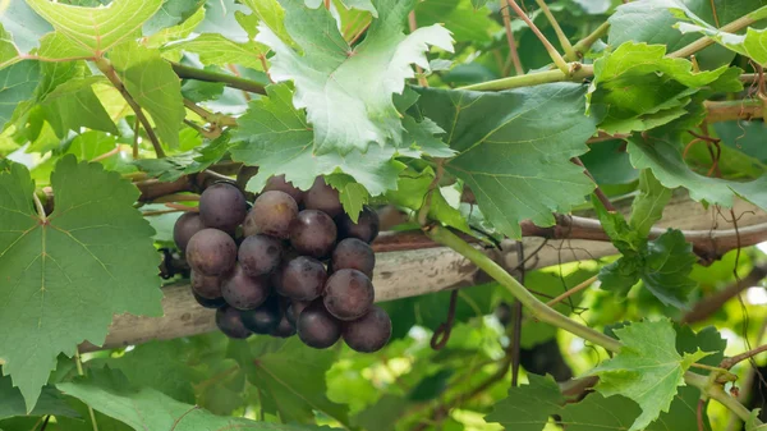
Give me the depth of the grape stem seen at <564, 320>.
60.6cm
How far does the small green leaf seen at <152, 87> sit from the thin twig seen at <131, 102>?
2.3cm
Is the spot at pixel <384, 109> further away from the camera than the bunch of grapes seen at <284, 264>? Return a boolean.
false
Tell me the distance from the viewpoint to the thin twig seen at <131, 102>.
62.8cm
